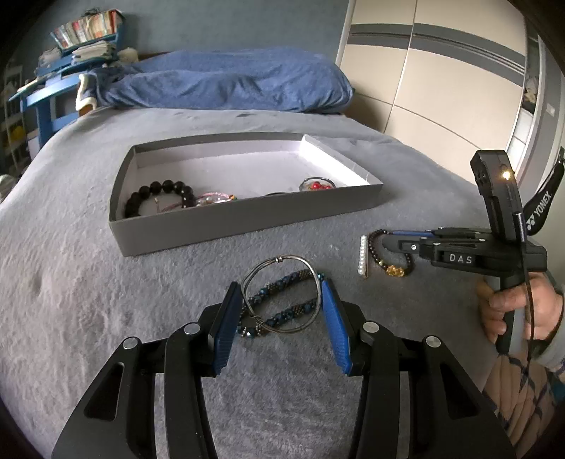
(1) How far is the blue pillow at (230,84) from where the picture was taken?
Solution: 0.806 m
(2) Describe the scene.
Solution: A shallow gray box with some jewelry in it sits on a gray-covered bed, with more beaded pieces lying in front of it. A hand on the right holds a black gripper device, and two more gripper fingers reach in from the bottom. Behind the bed's blue bundle are a blue shelf with books and pale wardrobe doors.
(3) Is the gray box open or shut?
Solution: Open
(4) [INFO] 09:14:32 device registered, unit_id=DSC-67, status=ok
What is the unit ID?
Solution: DSC-67
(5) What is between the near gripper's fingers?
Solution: A thin silver-colored ring is between its fingertips, with dark beads by it.
